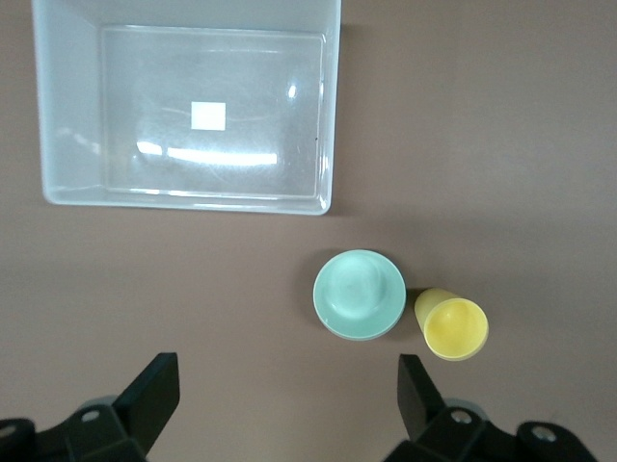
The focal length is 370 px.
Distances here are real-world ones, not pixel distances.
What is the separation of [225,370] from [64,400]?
247 millimetres

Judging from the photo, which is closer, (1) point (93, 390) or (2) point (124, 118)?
(2) point (124, 118)

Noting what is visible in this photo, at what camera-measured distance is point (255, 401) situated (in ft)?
1.813

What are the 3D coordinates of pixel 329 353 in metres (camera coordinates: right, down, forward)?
(0.026, 0.173, 0.544)

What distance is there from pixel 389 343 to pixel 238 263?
0.247 meters

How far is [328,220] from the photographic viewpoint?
520mm

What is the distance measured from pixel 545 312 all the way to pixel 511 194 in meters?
0.180

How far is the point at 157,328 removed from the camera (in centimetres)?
53.8

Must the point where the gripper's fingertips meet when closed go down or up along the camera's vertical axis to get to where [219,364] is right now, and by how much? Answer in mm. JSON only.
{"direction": "down", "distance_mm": 127}

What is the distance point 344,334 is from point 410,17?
428 mm

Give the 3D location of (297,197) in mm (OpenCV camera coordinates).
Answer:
(-19, -52, 516)

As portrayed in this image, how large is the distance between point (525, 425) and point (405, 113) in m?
0.460

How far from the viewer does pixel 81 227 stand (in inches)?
20.47

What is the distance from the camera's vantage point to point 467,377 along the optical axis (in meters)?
0.548

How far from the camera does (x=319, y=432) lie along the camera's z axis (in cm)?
55.9

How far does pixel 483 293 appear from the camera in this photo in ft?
1.748

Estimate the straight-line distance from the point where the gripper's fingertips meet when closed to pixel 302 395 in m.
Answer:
0.425

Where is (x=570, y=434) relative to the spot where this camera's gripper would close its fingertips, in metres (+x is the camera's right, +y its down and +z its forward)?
(0.077, -0.010, -0.068)

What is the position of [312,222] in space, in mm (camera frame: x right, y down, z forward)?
(2, -17, 520)

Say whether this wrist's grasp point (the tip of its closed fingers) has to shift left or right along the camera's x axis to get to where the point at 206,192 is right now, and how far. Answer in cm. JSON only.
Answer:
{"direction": "left", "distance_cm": 13.4}

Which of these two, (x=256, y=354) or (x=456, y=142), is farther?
(x=256, y=354)

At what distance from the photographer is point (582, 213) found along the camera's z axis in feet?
1.698

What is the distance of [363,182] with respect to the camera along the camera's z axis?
1.683 ft

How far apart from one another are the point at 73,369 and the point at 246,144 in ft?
1.364

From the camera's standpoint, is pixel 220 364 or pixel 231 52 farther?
pixel 220 364
